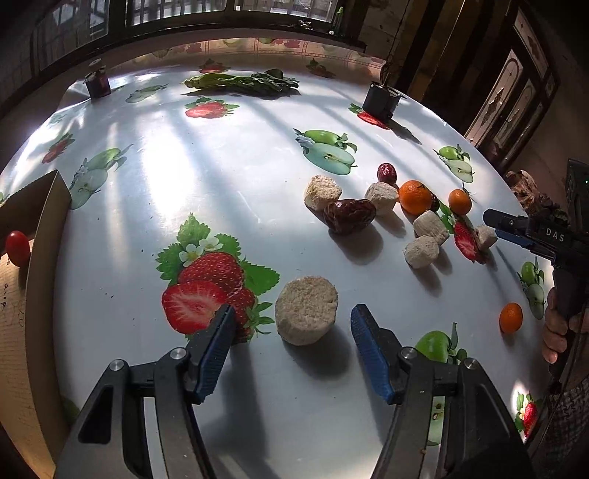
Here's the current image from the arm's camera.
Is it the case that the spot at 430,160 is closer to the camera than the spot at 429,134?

Yes.

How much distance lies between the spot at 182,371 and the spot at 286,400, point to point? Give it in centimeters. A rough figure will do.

6 centimetres.

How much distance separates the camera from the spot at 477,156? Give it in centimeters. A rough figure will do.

29 centimetres.

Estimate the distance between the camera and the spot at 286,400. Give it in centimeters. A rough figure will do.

10 centimetres.

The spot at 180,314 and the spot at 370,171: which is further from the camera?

The spot at 370,171.

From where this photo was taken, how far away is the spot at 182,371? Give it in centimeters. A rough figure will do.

7 centimetres.

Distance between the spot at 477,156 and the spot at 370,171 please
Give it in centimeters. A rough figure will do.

28 centimetres.

